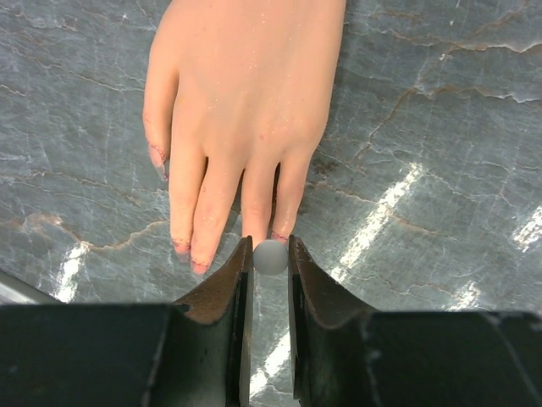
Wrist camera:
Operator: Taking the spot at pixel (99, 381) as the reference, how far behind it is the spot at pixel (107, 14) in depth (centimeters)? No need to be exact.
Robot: 14 cm.
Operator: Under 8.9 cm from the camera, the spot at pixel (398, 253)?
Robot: No.
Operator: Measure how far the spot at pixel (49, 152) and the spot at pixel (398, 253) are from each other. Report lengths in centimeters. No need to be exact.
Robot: 22 cm.
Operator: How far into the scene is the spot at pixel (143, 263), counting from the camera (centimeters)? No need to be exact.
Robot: 22 cm.
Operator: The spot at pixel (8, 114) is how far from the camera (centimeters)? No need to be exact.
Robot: 20 cm.
